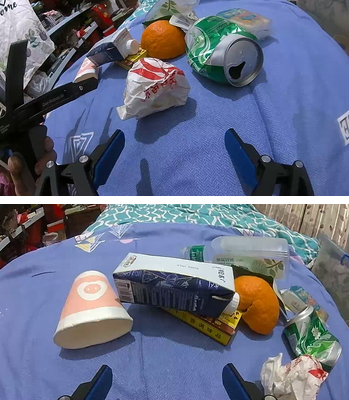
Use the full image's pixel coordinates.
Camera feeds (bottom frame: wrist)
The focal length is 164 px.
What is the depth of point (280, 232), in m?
0.665
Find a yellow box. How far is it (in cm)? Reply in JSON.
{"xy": [207, 323], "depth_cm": 18.3}
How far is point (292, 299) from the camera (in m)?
0.240
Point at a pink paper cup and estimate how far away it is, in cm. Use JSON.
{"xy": [91, 312], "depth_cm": 15.0}
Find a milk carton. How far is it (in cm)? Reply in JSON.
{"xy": [175, 285], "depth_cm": 15.1}
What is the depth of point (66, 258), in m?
0.317
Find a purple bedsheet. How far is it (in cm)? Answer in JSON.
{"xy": [173, 353], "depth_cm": 17.6}
